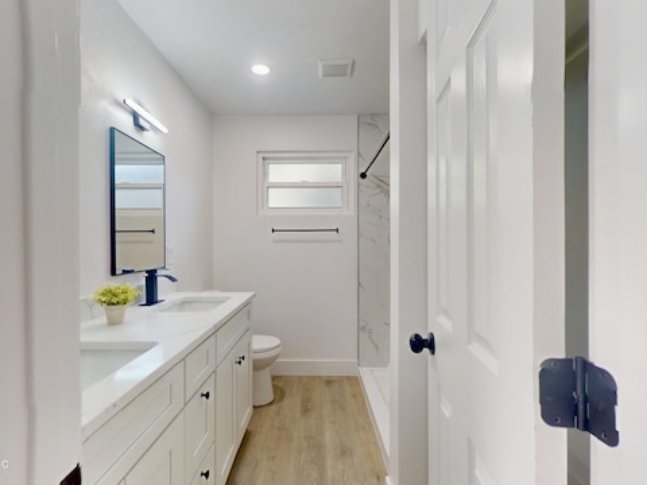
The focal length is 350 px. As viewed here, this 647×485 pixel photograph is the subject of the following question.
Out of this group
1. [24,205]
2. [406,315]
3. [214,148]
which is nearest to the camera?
[24,205]

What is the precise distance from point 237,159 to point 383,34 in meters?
1.74

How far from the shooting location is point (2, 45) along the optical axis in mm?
309

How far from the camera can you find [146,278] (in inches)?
78.4

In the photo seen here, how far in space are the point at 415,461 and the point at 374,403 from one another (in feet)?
3.68

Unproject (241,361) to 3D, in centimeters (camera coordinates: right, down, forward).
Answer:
(-50, 73, 210)

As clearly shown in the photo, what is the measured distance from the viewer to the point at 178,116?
2.52m

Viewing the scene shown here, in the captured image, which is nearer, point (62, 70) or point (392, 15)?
point (62, 70)

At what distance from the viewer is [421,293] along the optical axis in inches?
55.5

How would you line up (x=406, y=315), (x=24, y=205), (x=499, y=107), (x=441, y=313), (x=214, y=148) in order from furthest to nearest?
(x=214, y=148) → (x=406, y=315) → (x=441, y=313) → (x=499, y=107) → (x=24, y=205)

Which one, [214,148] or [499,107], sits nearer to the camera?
[499,107]

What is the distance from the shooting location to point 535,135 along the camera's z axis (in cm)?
48

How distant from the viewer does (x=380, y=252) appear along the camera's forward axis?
3.28 m

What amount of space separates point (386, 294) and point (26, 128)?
123 inches

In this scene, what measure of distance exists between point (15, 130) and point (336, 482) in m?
2.08

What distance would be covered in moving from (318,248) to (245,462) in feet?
6.02

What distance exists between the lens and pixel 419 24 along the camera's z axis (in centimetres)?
138

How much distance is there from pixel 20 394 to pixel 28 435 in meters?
0.04

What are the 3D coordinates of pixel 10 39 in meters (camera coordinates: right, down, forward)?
(-0.29, -0.19, 0.32)

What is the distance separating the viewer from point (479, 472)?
689 mm

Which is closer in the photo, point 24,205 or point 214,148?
point 24,205

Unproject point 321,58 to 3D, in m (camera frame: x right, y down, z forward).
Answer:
(-0.02, -1.24, 2.33)

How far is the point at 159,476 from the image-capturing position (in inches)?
40.3
